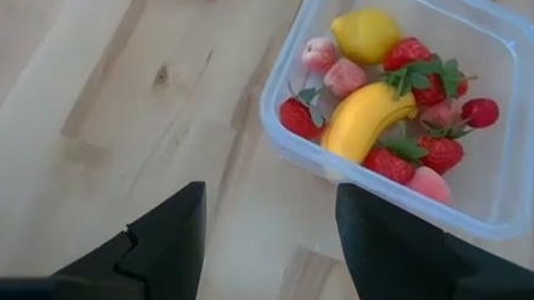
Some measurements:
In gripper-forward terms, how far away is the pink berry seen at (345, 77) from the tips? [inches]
About 7 in
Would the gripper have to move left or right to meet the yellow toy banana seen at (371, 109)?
Right
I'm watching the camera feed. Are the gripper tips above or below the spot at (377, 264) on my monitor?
Above
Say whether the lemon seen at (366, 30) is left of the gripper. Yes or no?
No
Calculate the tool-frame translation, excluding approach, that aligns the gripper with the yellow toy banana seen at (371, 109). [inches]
3 in to the right, 1 in down
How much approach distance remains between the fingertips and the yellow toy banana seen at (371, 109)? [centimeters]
About 16 cm
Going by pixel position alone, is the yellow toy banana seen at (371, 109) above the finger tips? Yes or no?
Yes
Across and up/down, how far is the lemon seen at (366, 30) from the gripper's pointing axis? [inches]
3 in to the right, 1 in up
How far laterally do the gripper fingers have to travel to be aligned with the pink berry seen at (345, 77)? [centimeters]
7 cm to the right
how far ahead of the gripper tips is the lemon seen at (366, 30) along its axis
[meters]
About 0.20 m
